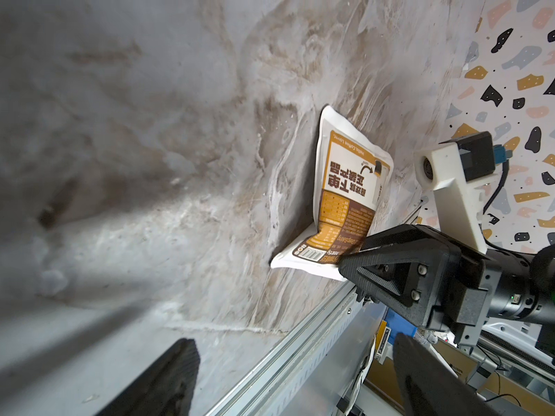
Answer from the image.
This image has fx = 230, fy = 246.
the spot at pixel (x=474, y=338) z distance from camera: 17 cm.
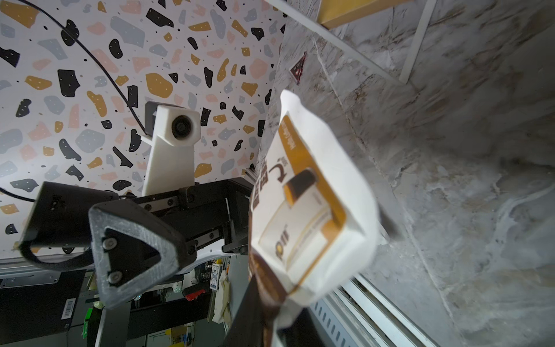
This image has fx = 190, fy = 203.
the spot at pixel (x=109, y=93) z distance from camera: 49 cm.
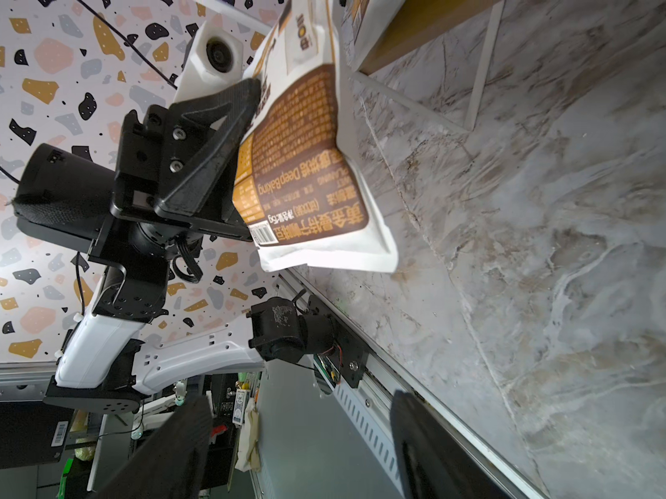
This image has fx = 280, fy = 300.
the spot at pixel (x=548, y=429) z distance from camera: 25 cm.
